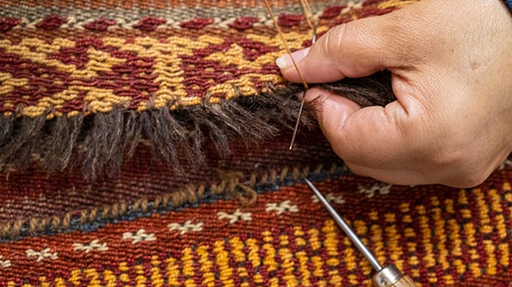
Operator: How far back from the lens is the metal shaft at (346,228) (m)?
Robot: 0.344 meters
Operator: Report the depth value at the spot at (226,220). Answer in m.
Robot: 0.347 meters
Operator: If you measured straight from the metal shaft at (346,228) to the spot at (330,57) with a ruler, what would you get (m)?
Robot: 0.073 meters
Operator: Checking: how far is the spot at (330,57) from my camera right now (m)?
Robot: 0.320 meters
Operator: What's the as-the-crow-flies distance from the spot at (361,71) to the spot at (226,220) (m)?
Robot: 0.085 meters
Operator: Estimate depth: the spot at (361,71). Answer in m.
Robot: 0.320 meters
